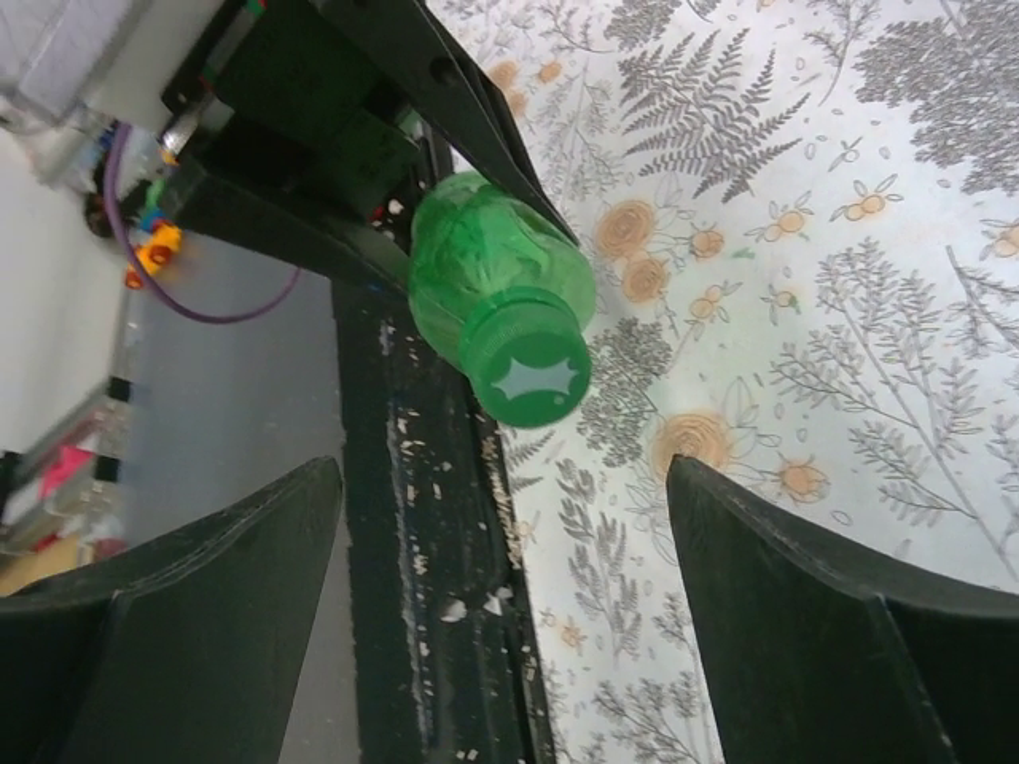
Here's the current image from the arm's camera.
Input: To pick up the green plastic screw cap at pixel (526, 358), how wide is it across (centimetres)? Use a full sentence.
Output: From the image, the width of the green plastic screw cap at pixel (526, 358) is estimated at 2.8 cm.
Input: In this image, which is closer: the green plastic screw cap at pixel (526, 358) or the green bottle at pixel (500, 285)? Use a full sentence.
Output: Of the green plastic screw cap at pixel (526, 358) and the green bottle at pixel (500, 285), the lower depth value goes to the green plastic screw cap.
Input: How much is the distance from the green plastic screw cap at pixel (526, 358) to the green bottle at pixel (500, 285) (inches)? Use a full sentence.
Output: The distance of the green plastic screw cap at pixel (526, 358) from the green bottle at pixel (500, 285) is about 1.3 in.
